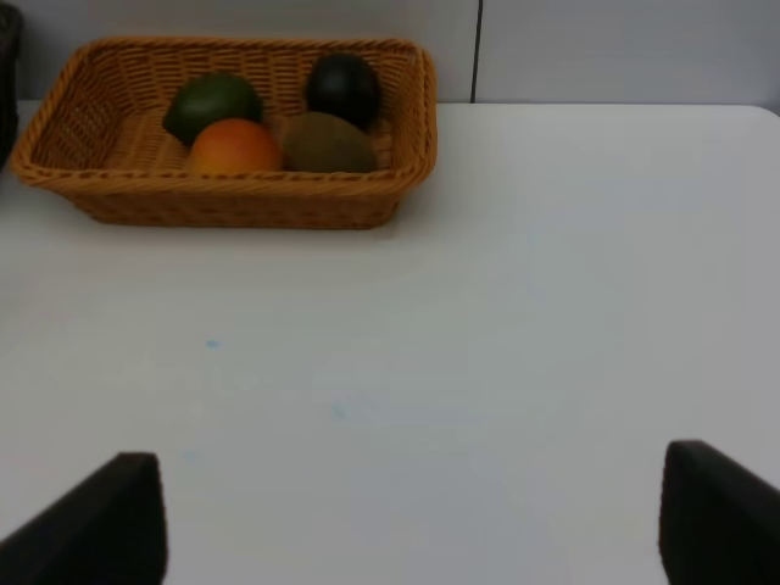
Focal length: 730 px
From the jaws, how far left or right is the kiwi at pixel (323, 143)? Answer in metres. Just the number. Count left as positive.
+0.050
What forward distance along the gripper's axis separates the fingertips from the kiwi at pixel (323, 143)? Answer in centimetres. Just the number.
42.8
